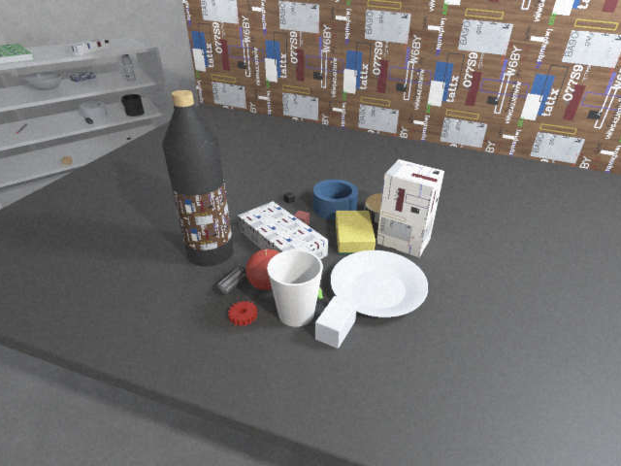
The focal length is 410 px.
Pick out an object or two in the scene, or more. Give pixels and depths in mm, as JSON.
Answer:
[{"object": "block", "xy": [335, 321], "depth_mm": 630}, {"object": "sponge", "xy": [354, 232], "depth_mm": 828}, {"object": "screwdriver", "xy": [231, 281], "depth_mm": 738}]

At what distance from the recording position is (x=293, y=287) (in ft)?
2.003

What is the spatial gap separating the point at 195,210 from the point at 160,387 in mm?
286

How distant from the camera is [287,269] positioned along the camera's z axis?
686mm

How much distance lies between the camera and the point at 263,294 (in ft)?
2.421

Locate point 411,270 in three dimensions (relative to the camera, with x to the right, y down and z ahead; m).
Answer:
(0.190, 0.070, 0.760)

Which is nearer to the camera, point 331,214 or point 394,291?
point 394,291

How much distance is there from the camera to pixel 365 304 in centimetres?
71.0

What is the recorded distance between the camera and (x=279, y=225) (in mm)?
839

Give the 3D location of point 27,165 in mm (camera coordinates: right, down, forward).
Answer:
(-1296, -310, 2027)

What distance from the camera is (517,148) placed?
1.187 m

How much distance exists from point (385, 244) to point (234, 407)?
1.422ft

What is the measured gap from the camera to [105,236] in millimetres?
879

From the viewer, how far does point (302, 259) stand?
0.679 meters

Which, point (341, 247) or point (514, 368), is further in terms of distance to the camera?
point (341, 247)

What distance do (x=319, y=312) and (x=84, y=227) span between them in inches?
21.38

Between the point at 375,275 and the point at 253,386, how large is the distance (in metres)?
0.303

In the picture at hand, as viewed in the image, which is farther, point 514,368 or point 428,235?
point 428,235
